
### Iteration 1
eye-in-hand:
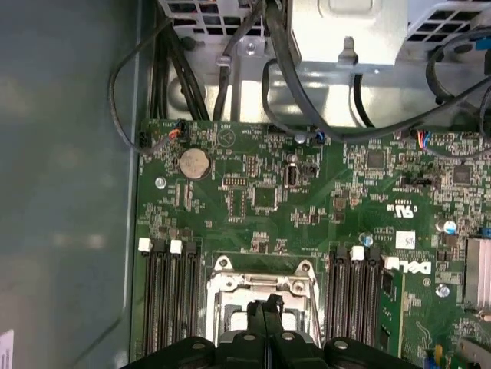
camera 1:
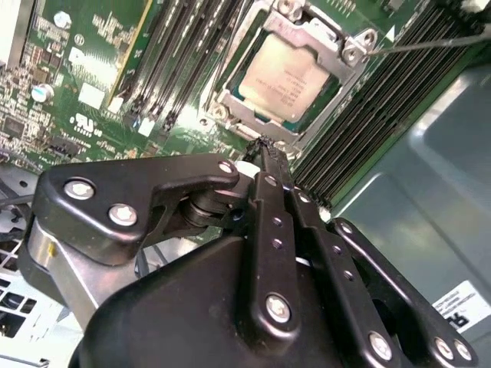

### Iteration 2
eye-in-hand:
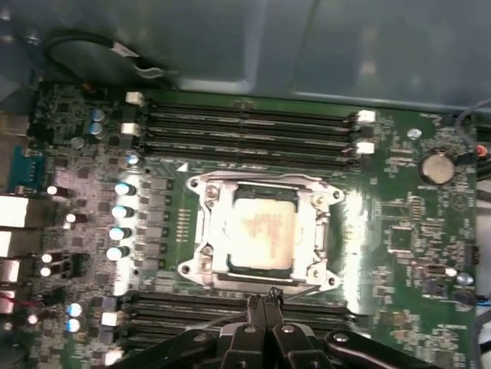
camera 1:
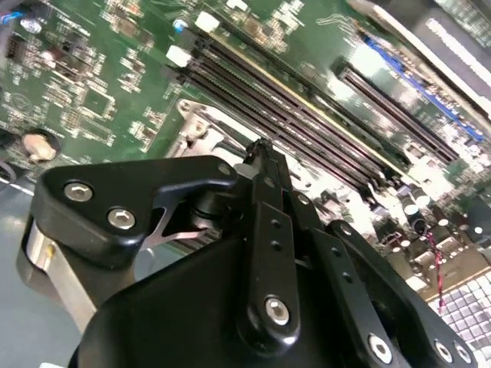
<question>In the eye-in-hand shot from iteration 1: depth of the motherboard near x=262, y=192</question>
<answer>21.1 cm</answer>
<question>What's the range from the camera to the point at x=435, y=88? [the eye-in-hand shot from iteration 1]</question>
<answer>19.3 cm</answer>
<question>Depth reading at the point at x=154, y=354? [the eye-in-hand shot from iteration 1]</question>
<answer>9.4 cm</answer>
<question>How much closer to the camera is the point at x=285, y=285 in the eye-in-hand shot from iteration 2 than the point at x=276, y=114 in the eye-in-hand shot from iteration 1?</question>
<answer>3.0 cm</answer>
